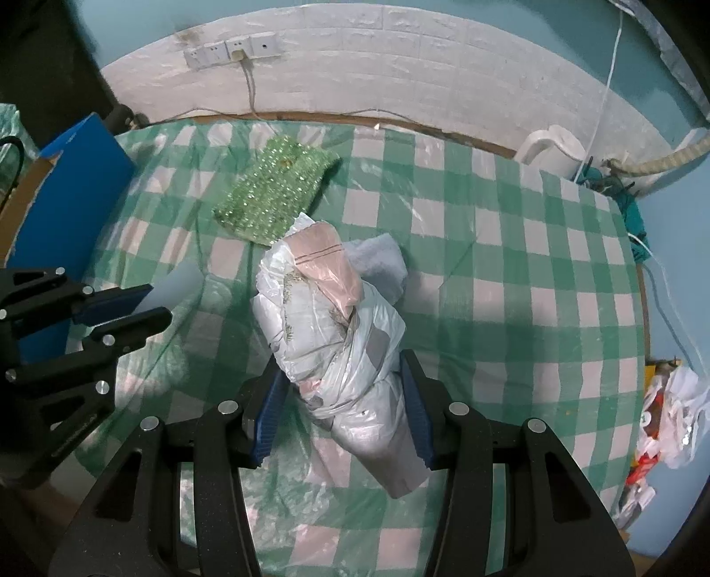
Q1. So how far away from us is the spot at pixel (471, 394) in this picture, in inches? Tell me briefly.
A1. The spot at pixel (471, 394) sits 7.1 in from the camera.

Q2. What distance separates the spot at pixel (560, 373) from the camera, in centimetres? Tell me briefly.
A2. From the viewpoint of this photo, the spot at pixel (560, 373) is 17.5 cm away.

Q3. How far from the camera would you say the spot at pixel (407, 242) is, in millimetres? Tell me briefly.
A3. From the viewpoint of this photo, the spot at pixel (407, 242) is 222 mm away.

